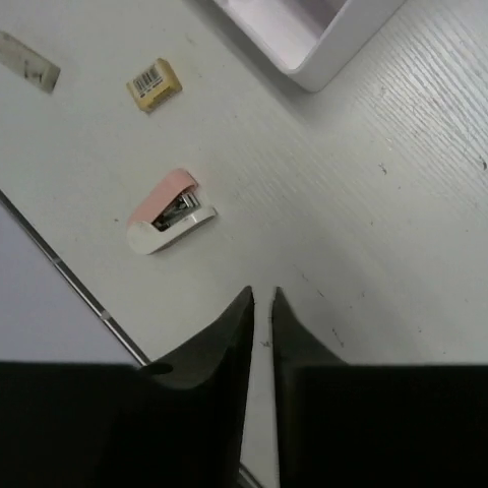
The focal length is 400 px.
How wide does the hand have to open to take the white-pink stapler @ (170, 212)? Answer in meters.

Somewhere near 0.037 m.

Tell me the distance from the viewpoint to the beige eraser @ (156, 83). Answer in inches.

About 10.9 in from the camera.

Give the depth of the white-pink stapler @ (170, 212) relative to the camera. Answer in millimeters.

It's 287 mm away.

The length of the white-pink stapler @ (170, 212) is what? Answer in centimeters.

I'd guess 6.0 cm.

